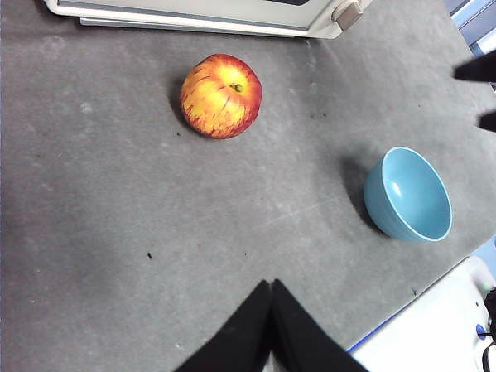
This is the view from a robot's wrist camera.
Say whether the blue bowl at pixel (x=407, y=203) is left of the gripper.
no
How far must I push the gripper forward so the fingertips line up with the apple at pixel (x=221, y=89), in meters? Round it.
0.24 m
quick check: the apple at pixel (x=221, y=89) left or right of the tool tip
left
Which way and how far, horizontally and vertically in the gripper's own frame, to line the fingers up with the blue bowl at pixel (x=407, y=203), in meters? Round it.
right by 0.18 m, down by 0.11 m
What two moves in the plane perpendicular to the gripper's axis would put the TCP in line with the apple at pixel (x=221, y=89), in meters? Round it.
left by 0.04 m, up by 0.05 m
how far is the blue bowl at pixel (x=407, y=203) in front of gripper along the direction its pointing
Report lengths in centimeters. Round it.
37 cm
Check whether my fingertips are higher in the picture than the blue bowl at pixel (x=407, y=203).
no
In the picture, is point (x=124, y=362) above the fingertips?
no
